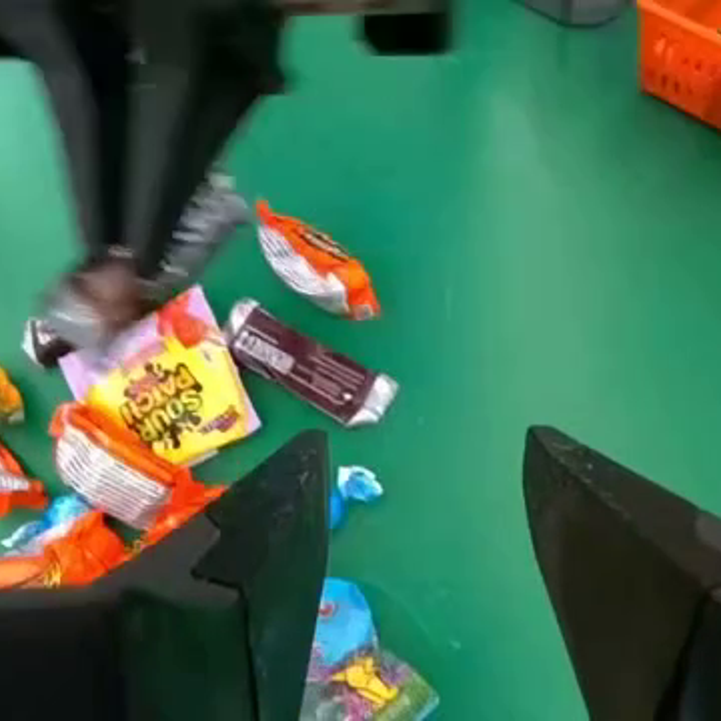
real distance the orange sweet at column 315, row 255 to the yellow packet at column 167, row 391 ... 93 mm
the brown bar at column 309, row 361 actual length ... 85 mm
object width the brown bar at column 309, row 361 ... 25 mm
